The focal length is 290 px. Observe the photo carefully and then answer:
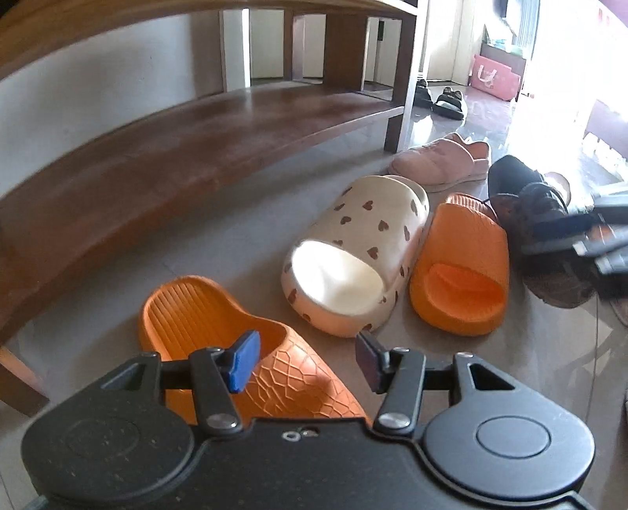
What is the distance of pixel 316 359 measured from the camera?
0.16 metres

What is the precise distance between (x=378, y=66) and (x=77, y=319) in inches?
53.00

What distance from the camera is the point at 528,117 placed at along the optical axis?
4.003 feet

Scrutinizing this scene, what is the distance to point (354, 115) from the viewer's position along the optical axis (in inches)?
14.56

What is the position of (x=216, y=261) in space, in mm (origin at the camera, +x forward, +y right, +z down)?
(298, -100, -3)

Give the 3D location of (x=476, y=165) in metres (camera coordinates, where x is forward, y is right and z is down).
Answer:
(0.417, 0.279, -0.166)

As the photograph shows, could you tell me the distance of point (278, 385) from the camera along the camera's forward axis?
0.456ft

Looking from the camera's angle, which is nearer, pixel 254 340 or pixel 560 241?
pixel 254 340

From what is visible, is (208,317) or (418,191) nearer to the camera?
(208,317)

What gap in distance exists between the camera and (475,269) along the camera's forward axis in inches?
9.27

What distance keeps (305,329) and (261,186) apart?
9.46 inches

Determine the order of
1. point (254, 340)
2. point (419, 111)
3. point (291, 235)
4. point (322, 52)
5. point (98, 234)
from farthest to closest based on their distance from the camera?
point (322, 52) > point (419, 111) > point (291, 235) > point (98, 234) > point (254, 340)

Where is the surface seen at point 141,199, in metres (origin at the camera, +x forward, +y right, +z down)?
(0.209, -0.139, -0.053)

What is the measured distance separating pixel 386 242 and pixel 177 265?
0.21 m

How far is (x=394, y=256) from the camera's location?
0.23 metres

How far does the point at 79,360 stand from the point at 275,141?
29.7cm

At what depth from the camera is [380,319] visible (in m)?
0.23

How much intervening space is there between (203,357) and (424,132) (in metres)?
0.73

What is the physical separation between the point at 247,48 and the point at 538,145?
1.03 meters

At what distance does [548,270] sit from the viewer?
249 mm

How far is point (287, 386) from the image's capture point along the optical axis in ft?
0.46

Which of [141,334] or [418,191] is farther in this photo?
[418,191]

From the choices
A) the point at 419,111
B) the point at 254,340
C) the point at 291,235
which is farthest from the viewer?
the point at 419,111
